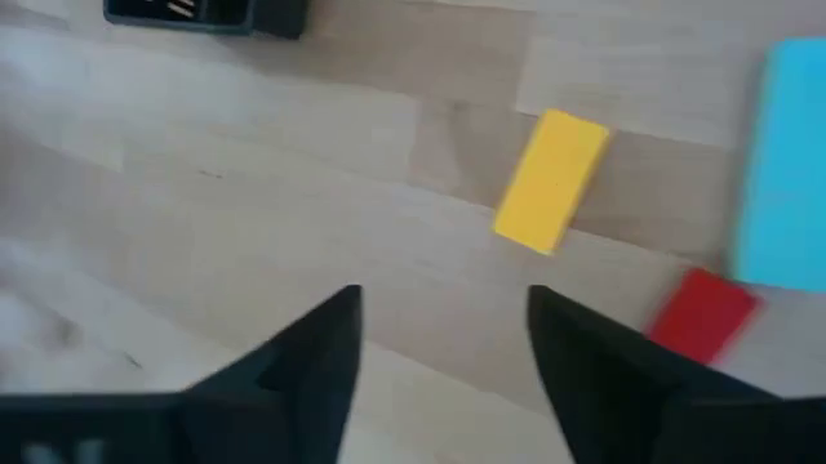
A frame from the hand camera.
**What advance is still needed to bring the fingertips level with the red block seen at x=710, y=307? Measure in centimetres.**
4.4 cm.

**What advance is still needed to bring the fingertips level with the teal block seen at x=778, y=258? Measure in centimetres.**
4.2 cm.

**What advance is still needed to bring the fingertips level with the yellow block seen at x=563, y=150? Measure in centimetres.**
8.3 cm.

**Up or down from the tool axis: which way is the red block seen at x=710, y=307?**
Down.

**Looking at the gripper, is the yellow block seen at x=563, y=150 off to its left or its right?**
Right.

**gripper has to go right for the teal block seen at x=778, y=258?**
Yes.

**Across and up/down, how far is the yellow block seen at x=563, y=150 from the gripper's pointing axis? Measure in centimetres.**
Right by 5.5 cm / up by 2.4 cm.

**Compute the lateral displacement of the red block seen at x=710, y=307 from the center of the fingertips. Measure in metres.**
Right by 0.106 m.

